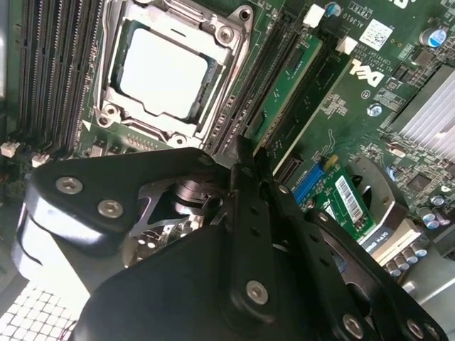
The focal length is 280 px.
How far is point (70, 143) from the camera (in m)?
0.19
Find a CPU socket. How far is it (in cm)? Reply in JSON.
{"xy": [174, 55], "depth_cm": 15.3}
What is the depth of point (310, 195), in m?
0.19
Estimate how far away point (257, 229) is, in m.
0.09
